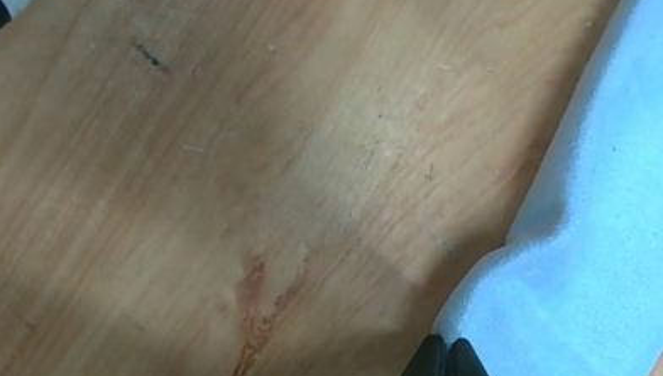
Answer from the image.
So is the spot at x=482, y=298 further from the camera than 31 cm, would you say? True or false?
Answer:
false
